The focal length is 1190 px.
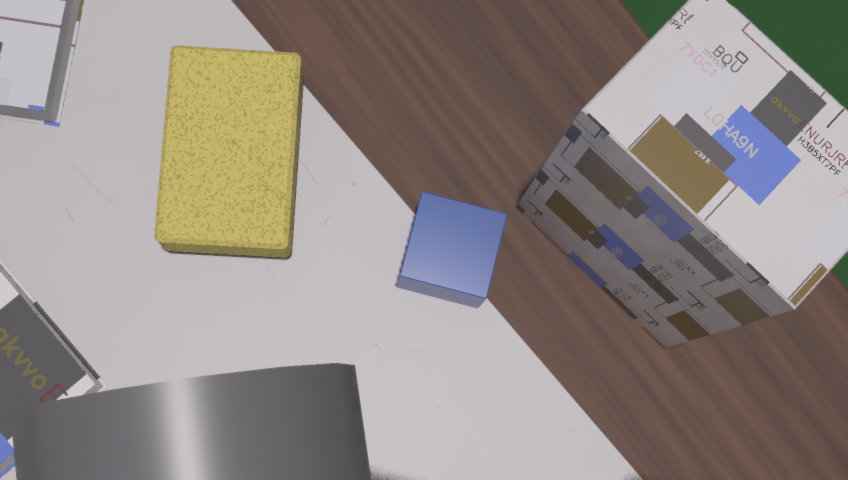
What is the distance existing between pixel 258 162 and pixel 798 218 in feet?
0.777

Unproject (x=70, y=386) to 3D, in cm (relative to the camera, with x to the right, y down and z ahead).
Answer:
(-15.1, 6.2, 50.8)

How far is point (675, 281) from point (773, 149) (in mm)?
82

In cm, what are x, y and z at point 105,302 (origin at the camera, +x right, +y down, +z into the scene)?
(-14.5, 2.8, 54.3)

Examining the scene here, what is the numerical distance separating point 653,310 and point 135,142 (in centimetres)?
24.9

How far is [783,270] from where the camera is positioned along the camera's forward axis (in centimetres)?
38.9

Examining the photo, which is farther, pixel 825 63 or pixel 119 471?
pixel 825 63

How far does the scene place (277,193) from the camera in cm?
52.1

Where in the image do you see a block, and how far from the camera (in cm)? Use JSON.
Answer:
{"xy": [452, 250], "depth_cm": 51.6}

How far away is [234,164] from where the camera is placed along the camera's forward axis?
522 mm

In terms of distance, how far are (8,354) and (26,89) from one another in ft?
0.385

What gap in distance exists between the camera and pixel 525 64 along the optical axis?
573 mm

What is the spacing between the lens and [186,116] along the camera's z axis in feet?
1.720

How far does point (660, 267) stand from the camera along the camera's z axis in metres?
0.462

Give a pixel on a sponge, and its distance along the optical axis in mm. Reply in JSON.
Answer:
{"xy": [230, 153], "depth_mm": 522}

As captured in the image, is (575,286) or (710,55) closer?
(710,55)

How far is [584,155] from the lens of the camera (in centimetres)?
42.8

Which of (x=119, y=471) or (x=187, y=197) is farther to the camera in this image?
(x=187, y=197)

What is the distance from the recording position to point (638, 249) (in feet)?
1.527
